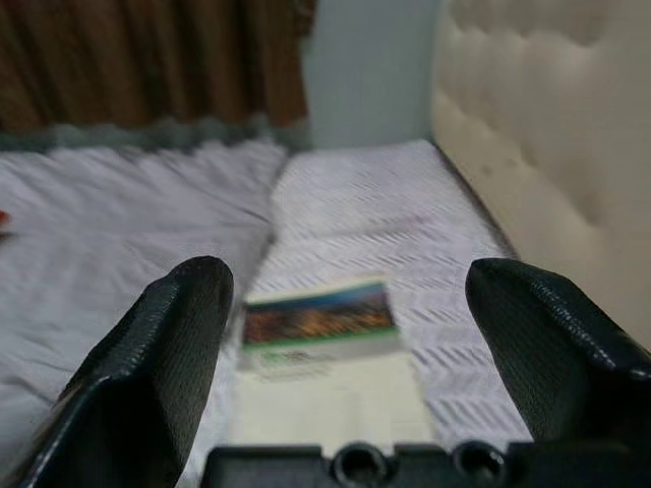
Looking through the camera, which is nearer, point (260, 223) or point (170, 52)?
point (260, 223)

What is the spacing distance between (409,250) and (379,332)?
0.669 feet

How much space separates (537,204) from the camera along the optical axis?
1.661ft

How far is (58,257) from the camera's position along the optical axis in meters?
0.72

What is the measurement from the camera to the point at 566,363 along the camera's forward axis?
2.61 inches

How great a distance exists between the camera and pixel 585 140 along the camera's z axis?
40.8cm

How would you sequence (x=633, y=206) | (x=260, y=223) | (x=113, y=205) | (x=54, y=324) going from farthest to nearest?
(x=113, y=205), (x=260, y=223), (x=54, y=324), (x=633, y=206)

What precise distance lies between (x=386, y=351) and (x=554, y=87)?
36.0 cm

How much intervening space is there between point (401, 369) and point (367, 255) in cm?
24.5

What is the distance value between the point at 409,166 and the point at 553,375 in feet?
3.18

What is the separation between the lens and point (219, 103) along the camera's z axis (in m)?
1.05

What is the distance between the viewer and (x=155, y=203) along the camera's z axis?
2.883 feet

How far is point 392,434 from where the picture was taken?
0.40m

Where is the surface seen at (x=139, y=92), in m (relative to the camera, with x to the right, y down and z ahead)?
(-0.467, -0.374, 1.030)

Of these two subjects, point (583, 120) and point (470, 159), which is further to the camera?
point (470, 159)

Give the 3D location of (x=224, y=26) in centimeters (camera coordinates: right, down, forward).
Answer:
(-23.8, -50.2, 96.2)

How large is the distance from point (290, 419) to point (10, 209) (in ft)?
2.81

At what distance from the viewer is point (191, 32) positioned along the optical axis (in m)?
1.01

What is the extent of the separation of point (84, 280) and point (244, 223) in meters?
0.27

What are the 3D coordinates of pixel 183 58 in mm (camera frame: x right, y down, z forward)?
(-353, -453, 1018)

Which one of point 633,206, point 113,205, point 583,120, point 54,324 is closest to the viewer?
point 633,206

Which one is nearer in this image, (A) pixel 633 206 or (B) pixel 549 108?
(A) pixel 633 206

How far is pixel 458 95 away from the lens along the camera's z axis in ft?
2.74
